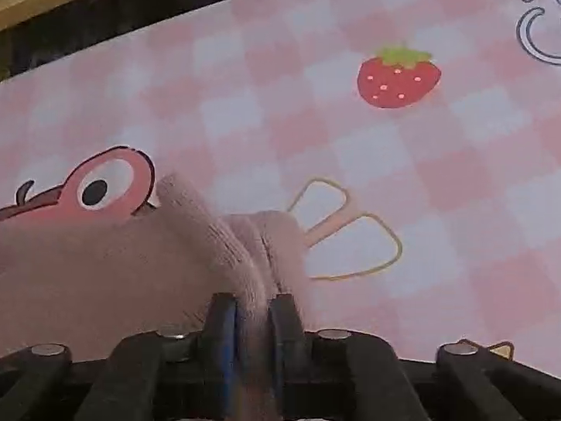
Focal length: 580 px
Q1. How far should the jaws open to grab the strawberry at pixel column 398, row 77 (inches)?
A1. I'd estimate 1.5 inches.

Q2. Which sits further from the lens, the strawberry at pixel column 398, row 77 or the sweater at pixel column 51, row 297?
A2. The strawberry is farther.

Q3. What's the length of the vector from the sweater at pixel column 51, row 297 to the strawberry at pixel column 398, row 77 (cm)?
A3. Around 17.1 centimeters, point to point.

